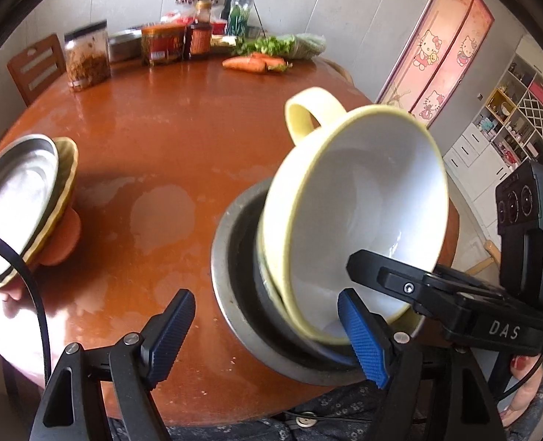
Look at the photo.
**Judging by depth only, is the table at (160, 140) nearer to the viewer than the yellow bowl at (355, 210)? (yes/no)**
No.

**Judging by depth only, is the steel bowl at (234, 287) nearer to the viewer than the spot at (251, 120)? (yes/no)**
Yes.

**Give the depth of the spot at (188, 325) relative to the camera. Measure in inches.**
4 in, roughly.

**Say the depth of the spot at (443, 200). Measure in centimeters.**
I'd say 11 cm.

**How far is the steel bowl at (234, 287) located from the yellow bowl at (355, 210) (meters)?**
Roughly 0.08 m in a straight line.

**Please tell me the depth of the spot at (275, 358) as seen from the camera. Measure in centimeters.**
It's about 9 cm away.

